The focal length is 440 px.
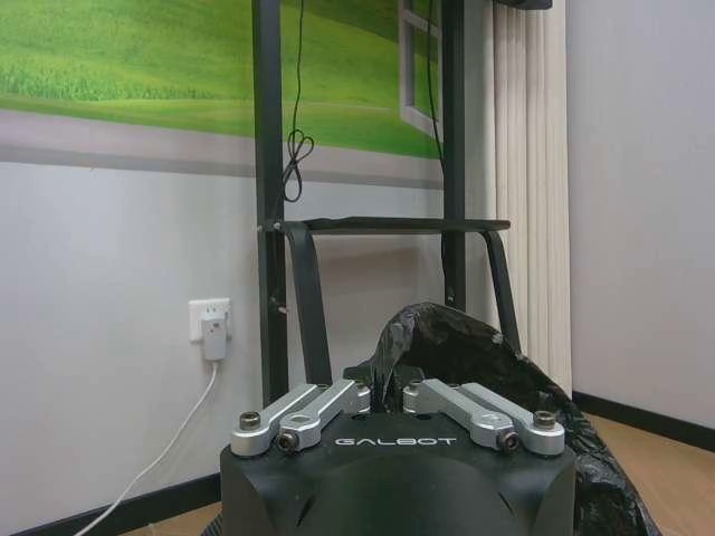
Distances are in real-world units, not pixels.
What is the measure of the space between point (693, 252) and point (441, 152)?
0.702m

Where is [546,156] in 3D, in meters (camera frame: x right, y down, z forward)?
(0.549, -0.351, 1.289)

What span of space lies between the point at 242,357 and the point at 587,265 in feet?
3.478

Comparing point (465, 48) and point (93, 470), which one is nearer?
point (93, 470)

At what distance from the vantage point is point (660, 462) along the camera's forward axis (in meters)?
1.074

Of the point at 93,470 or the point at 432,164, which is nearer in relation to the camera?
the point at 93,470

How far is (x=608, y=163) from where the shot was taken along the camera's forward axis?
128.6cm

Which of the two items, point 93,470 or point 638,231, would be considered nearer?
point 93,470

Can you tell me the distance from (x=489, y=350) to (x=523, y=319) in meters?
1.025

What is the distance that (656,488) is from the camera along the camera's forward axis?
0.962 meters

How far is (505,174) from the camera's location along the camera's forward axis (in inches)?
46.85

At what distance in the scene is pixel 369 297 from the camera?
114.0cm

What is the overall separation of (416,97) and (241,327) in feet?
2.506

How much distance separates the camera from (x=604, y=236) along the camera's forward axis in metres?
1.310

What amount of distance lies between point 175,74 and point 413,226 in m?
0.552

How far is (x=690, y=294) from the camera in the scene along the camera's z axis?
114.7 centimetres

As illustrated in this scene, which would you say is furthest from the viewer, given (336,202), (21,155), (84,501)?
(336,202)

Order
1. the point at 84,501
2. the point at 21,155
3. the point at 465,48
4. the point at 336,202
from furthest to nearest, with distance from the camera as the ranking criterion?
the point at 465,48 → the point at 336,202 → the point at 84,501 → the point at 21,155

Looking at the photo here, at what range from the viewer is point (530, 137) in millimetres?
1249

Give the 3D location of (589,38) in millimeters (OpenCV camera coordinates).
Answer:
(684, -711, 1302)

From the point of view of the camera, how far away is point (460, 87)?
1120 millimetres

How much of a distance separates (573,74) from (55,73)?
1353 millimetres

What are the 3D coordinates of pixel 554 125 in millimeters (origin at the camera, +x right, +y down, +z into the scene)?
(579, -449, 1303)
